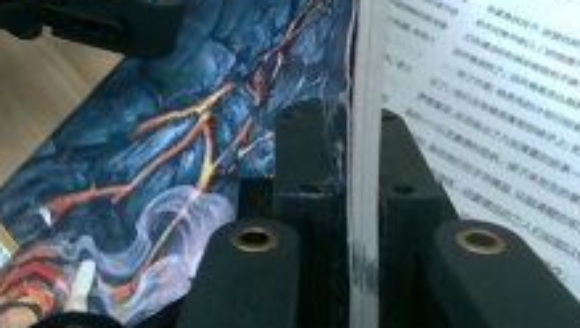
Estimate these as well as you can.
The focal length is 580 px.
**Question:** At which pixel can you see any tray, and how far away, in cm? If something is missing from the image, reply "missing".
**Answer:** missing

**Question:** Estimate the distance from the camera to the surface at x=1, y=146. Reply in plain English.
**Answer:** The distance between the camera and the surface at x=1, y=146 comes out to 23.4 cm.

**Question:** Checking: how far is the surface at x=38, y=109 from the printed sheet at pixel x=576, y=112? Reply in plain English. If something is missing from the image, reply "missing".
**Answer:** The estimated distance from the printed sheet at pixel x=576, y=112 to the surface at x=38, y=109 is 20.2 cm.

